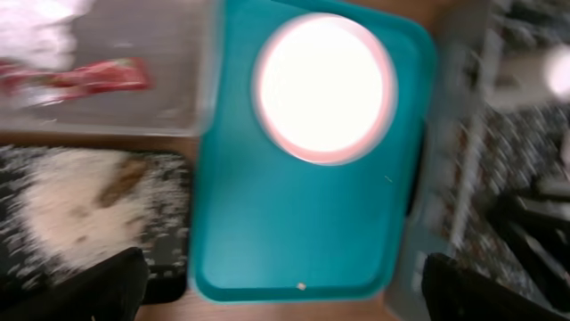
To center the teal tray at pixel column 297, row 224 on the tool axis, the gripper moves 1.8cm right and 18.9cm down.
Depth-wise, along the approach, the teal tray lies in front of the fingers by 25.9cm.
